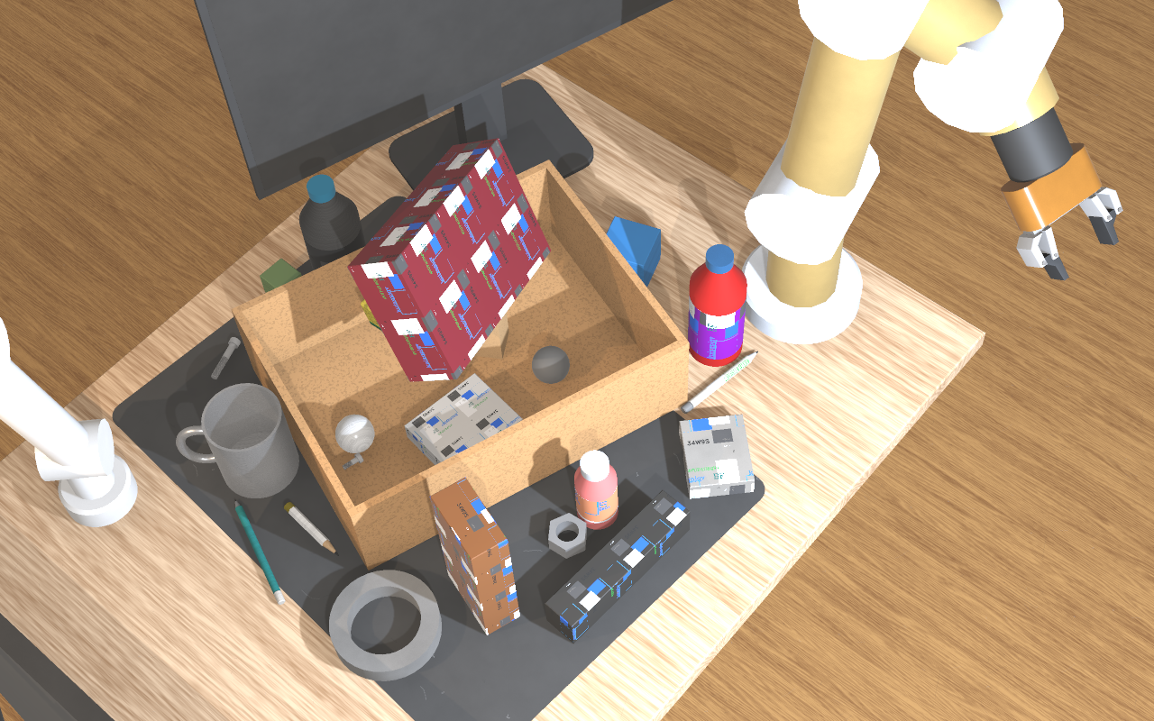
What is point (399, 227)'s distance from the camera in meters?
1.674

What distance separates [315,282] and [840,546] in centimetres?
122.5

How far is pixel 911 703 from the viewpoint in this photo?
100.35 inches

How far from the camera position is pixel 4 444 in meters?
2.881

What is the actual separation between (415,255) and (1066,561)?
1.482 m

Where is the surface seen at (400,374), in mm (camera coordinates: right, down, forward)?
(-201, 16, 1859)

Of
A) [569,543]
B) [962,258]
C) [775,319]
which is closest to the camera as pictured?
[569,543]

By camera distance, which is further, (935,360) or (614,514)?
(935,360)

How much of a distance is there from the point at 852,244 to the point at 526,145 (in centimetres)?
117.2

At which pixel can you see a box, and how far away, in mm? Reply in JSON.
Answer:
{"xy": [476, 555], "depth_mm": 1537}

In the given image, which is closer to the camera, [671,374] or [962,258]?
[671,374]

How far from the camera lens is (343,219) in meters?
1.809

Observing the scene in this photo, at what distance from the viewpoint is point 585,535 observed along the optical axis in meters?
1.722

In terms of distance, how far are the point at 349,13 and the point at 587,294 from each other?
427mm

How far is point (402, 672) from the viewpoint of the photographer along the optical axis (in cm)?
164.8

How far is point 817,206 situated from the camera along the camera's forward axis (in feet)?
5.481

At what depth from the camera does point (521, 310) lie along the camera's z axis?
190.2 centimetres

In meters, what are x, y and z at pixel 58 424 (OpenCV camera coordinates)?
(-0.506, 0.063, 1.588)
